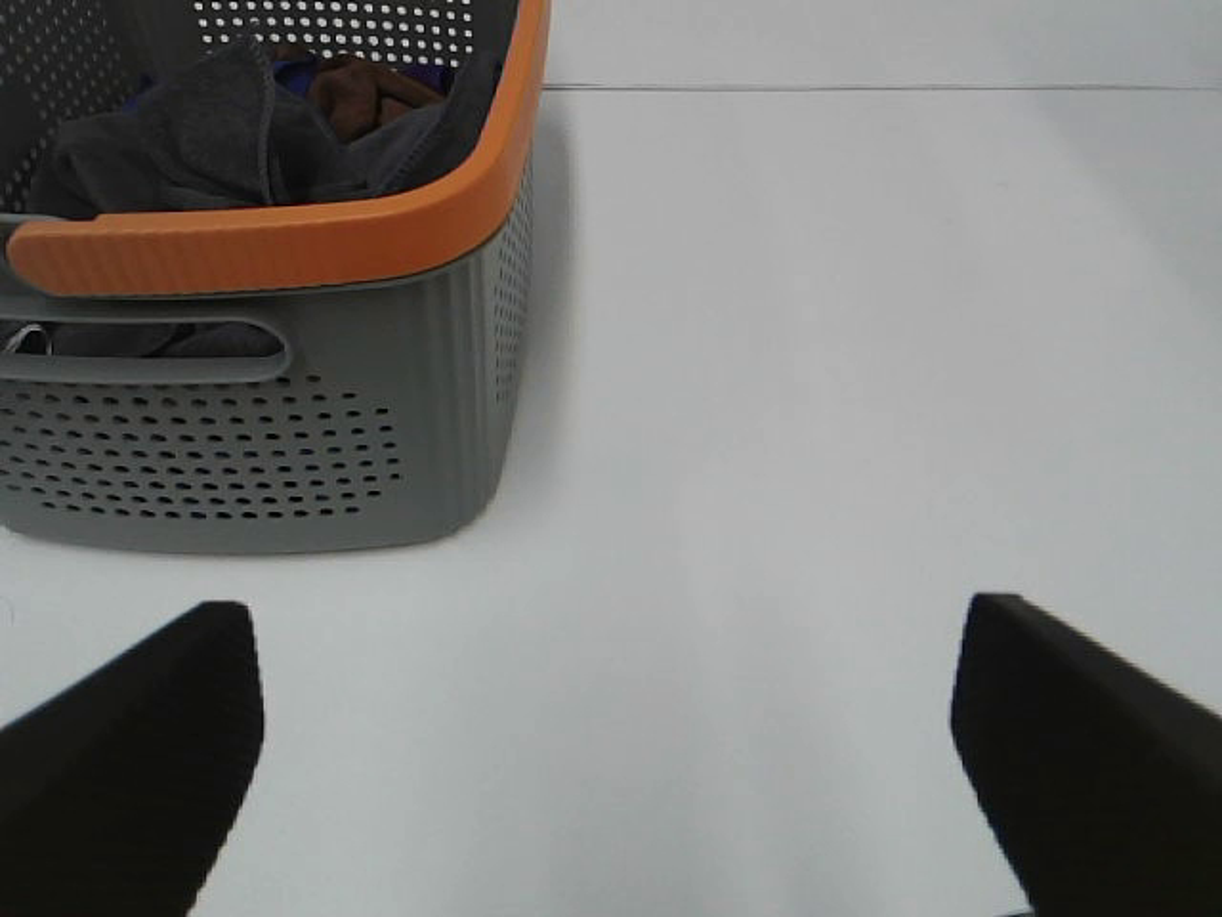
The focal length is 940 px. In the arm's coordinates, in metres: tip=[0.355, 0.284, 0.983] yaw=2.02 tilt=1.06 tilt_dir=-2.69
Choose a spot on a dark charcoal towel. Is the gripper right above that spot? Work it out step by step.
Dark charcoal towel: pixel (210, 134)
Spot straight below the gripper: below the picture
Offset right in the picture ≈ -0.179 m
Offset up in the picture ≈ 0.327 m
Picture right, in the arm's axes = (cos(yaw), sin(yaw)) = (cos(2.02), sin(2.02)) = (-0.434, 0.901)
Picture up, in the arm's axes = (-sin(yaw), cos(yaw)) = (-0.901, -0.434)
Move = offset right × picture right + offset up × picture up = -0.179 × (-0.434, 0.901) + 0.327 × (-0.901, -0.434) = (-0.217, -0.303) m
New position = tip + move = (0.355, 0.284) + (-0.217, -0.303) = (0.138, -0.019) m
Distance to move = √((-0.217)² + (-0.303)²) = 0.373 m
Lined up (within 0.02 m)? 0.373 ≥ 0.02, so no
